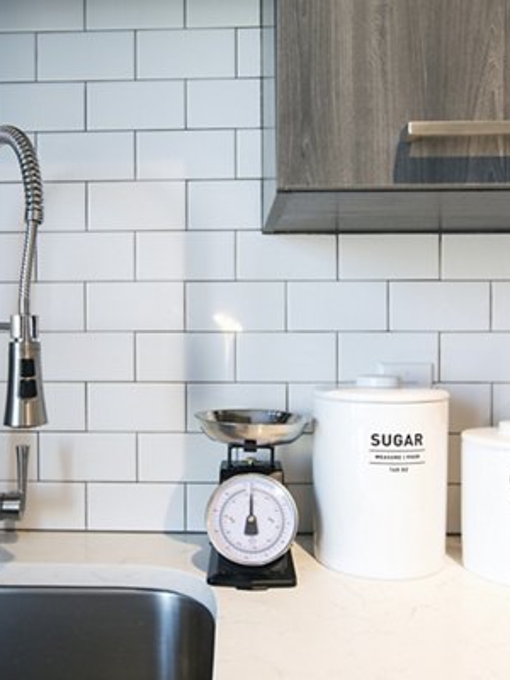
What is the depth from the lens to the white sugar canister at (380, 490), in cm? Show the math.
Edge pixels: (379, 376), (379, 579)
True span across the view ≈ 27.7 cm
Span in the image = 579 - 376 = 203 px
Focal length ≈ 620 px
Distance = focal length · true span / span in the image = 620 · 27.7 / 203 = 84.6 cm
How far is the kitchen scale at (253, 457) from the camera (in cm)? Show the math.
Edge pixels: (253, 408), (253, 589)
True span across the view ≈ 24.7 cm
Span in the image = 589 - 408 = 181 px
Distance = focal length · true span / span in the image = 620 · 24.7 / 181 = 84.6 cm
